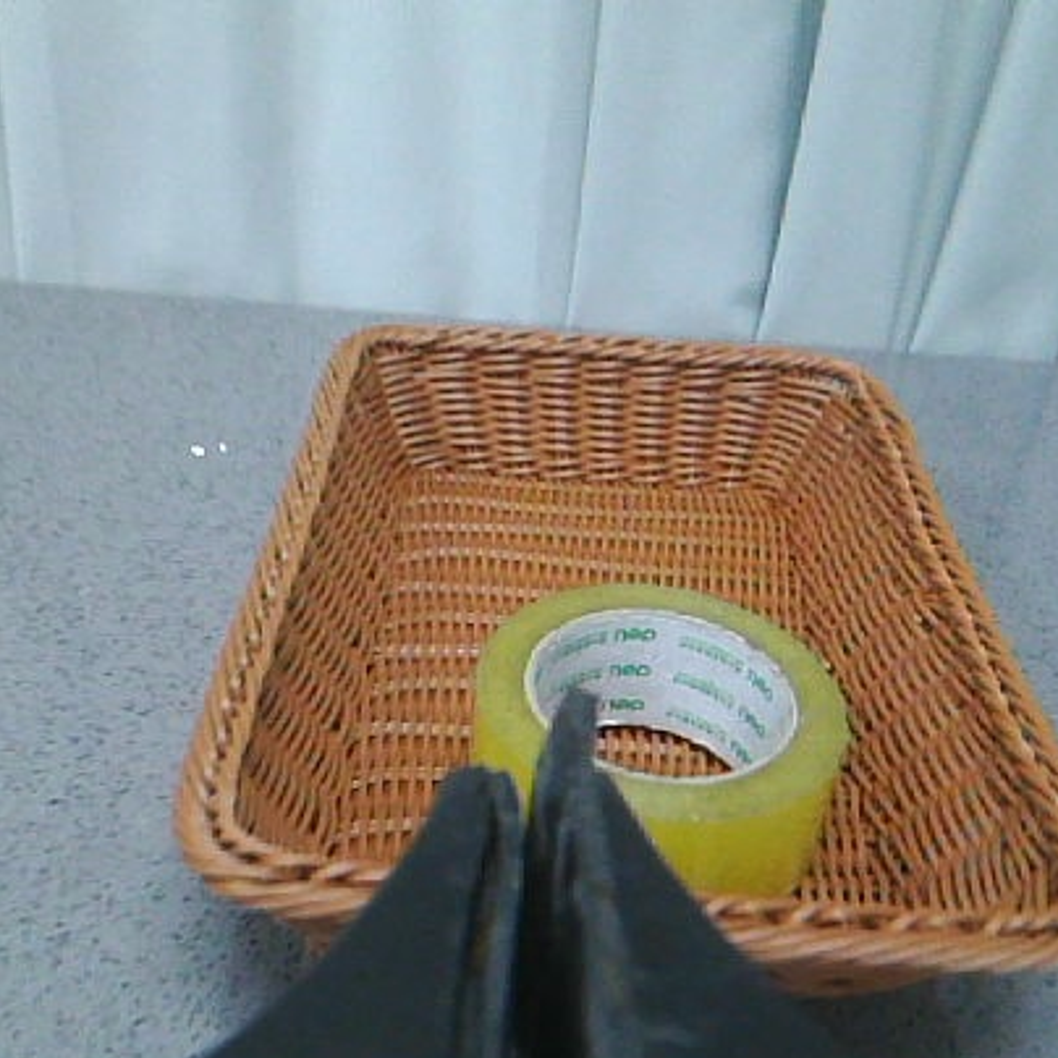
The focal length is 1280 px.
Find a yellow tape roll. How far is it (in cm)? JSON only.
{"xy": [676, 661], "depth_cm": 41.9}
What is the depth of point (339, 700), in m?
0.428
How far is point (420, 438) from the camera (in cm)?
58.0
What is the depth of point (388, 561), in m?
0.515
